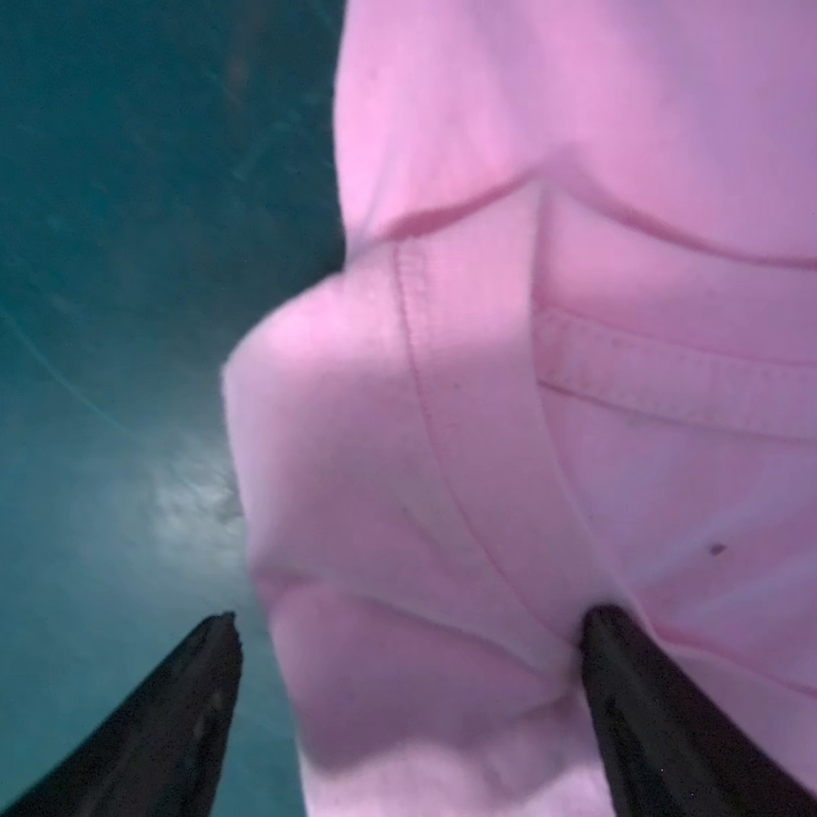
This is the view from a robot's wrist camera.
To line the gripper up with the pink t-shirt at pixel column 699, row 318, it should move 5 centimetres to the right and 6 centimetres up.
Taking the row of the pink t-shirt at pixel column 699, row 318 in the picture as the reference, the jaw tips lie below it.
